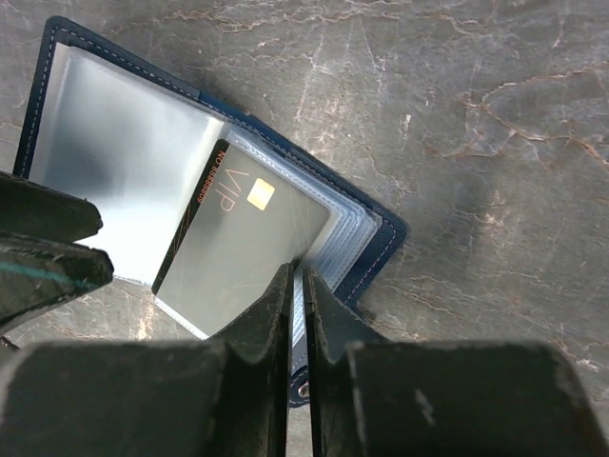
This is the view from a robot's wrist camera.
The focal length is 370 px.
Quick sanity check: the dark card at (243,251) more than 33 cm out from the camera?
no
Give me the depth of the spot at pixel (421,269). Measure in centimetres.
about 14.6 cm
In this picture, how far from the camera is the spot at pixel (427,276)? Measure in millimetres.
about 146 mm
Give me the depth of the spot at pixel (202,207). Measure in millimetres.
about 163 mm
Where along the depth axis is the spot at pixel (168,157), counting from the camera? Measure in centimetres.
about 15.9 cm
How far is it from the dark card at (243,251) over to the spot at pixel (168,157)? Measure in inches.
about 2.0 in
